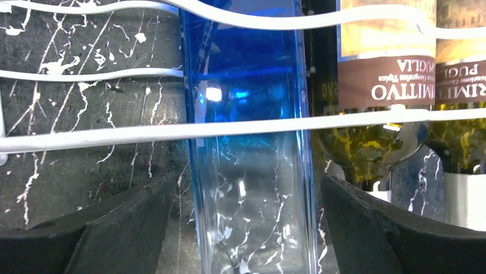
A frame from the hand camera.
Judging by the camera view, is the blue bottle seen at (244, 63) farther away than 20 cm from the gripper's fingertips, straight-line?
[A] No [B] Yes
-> [A] No
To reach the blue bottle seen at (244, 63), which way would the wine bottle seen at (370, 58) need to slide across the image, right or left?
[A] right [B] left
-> [B] left
